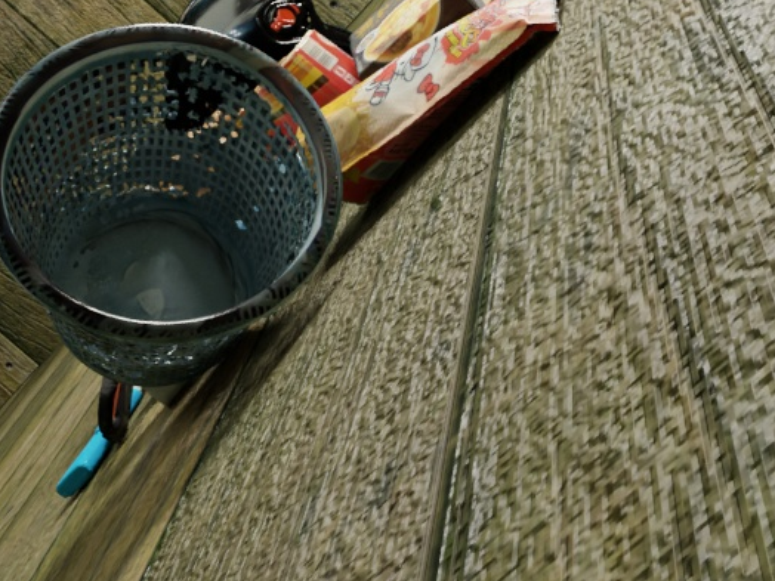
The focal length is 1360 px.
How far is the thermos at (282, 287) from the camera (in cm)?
105.7
